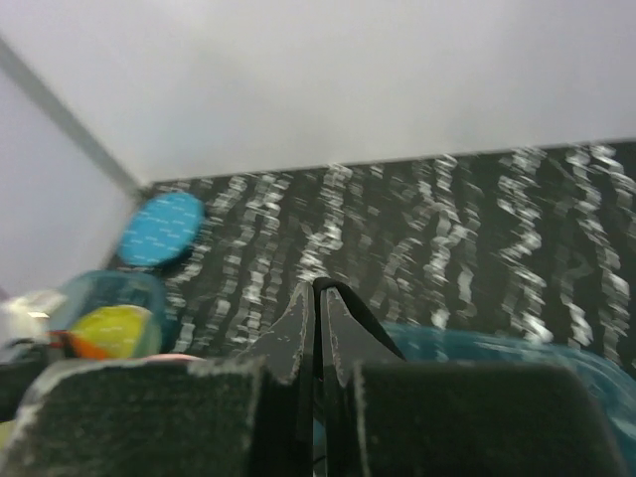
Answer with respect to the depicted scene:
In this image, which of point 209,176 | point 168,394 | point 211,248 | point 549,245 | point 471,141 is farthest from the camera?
point 209,176

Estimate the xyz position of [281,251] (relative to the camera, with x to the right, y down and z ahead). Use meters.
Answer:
(-0.075, 0.017, 0.725)

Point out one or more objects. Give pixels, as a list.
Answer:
- black strip (363,318)

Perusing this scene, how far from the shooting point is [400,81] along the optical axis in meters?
0.646

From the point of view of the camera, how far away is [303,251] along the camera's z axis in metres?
0.710

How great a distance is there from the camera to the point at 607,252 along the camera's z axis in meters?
0.551

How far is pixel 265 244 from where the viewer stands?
29.42 inches

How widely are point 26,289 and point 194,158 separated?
430mm

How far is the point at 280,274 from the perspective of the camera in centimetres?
69.4

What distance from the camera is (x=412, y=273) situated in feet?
2.035

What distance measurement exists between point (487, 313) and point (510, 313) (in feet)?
0.098

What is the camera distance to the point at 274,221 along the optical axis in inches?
30.59

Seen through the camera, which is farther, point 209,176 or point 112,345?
point 209,176

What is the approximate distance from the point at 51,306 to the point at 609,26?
798mm

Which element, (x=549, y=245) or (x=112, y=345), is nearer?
(x=549, y=245)

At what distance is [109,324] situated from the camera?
27.94 inches

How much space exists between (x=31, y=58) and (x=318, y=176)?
1.942 ft

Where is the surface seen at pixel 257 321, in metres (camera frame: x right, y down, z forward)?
(-0.107, 0.131, 0.650)
